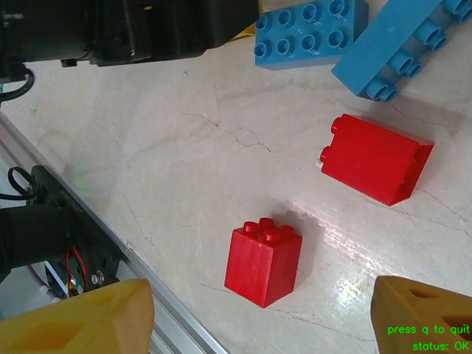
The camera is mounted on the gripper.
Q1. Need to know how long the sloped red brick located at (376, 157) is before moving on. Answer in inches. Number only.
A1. 1.9

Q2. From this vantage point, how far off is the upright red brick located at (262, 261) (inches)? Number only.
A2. 8.3

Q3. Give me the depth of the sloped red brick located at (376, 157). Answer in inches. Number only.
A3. 6.6

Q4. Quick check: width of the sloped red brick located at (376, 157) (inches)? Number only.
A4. 1.3

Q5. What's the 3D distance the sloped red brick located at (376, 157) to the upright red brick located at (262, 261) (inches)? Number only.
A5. 3.5

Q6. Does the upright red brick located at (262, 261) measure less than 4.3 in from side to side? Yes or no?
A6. Yes.

